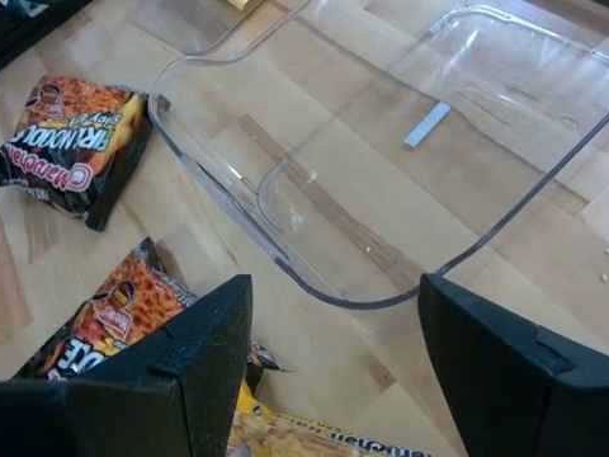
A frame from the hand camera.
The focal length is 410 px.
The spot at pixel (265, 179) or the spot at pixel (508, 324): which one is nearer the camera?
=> The nearer one is the spot at pixel (508, 324).
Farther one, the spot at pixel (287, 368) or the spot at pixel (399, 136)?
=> I think the spot at pixel (399, 136).
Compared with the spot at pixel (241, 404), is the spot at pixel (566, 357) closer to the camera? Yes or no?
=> yes
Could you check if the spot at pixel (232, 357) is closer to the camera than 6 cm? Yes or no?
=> no
